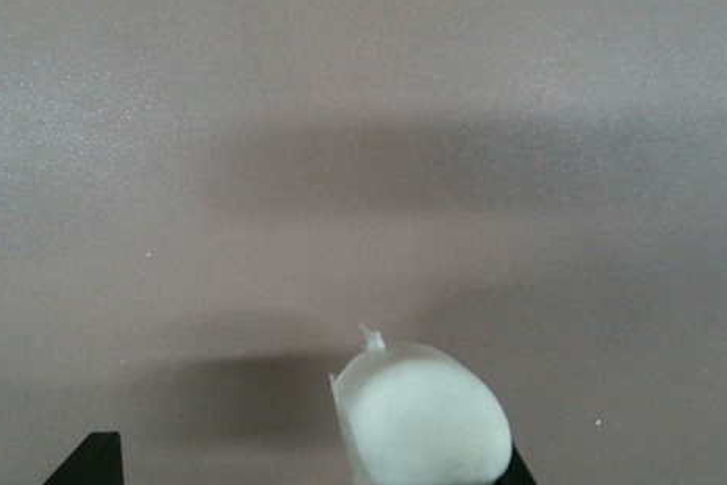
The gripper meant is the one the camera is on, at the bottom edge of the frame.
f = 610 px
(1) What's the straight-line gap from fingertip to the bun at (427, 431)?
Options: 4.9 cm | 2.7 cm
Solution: 4.9 cm
